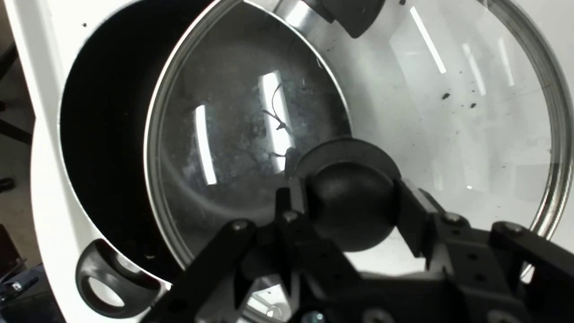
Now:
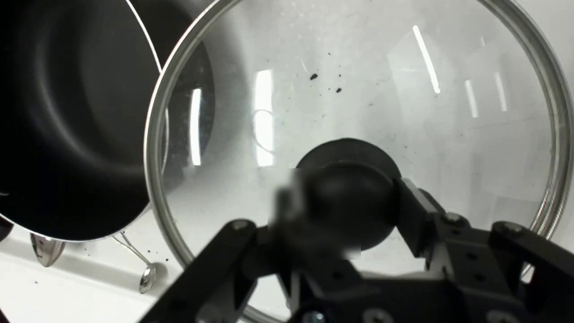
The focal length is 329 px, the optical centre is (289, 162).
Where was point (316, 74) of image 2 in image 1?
[449, 94]
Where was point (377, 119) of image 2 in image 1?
[516, 127]
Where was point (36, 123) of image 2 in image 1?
hidden
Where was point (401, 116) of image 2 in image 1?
[541, 121]
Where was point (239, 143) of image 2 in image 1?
hidden
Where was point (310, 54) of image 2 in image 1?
[441, 76]
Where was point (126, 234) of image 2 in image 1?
hidden
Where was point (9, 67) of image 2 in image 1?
[132, 134]
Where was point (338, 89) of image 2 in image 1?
[472, 105]
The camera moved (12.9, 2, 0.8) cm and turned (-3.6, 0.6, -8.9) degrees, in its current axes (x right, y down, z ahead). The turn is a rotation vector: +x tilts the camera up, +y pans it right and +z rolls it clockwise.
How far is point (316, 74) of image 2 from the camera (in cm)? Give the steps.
Same point in image 1: (449, 94)
Lens distortion: small
With the camera's turn undone = (449, 94) rotated by (3.6, -0.6, 8.9) degrees = (457, 98)
Disparity in x = 457 - 316 = 141 px
Pixels from centre = 457 - 289 = 168 px
Depth = (focal length × move right - pixels from centre × move ahead) / disparity = (329 × 12.9 - 168 × 0.8) / 141 = (4244.1 - 134.4) / 141 = 4109.7 / 141 = 29.1 cm
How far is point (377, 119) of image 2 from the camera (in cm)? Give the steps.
Same point in image 1: (516, 127)
Lens distortion: small
With the camera's turn undone = (516, 127) rotated by (3.6, -0.6, 8.9) degrees = (516, 142)
Disparity in x = 516 - 377 = 139 px
Pixels from centre = 516 - 289 = 227 px
Depth = (focal length × move right - pixels from centre × move ahead) / disparity = (329 × 12.9 - 227 × 0.8) / 139 = (4244.1 - 181.6) / 139 = 4062.5 / 139 = 29.2 cm
